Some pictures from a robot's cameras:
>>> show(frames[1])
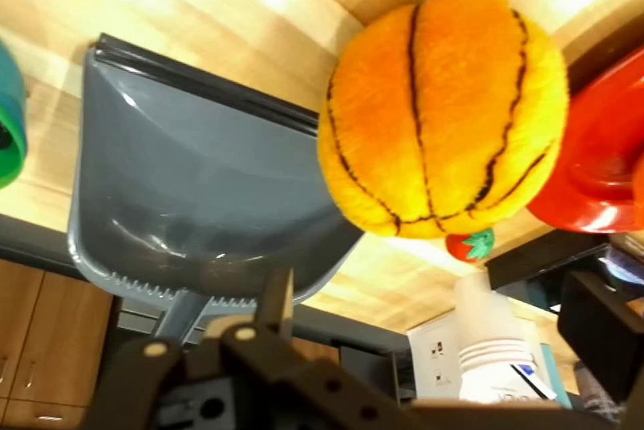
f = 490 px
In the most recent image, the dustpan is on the left.
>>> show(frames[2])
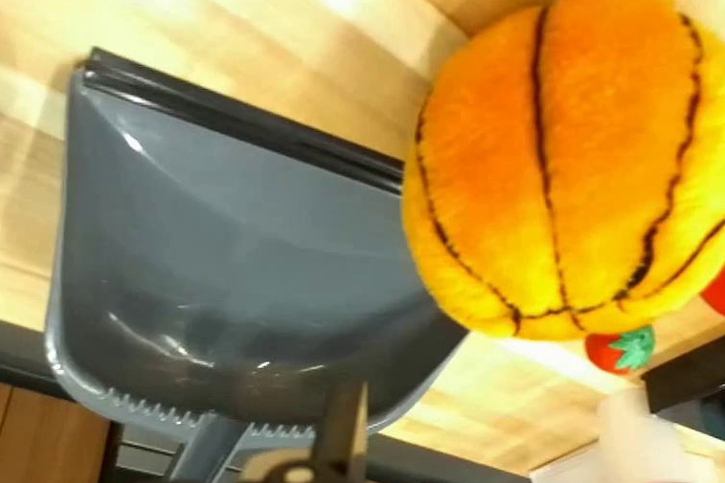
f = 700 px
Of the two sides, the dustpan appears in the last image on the left.
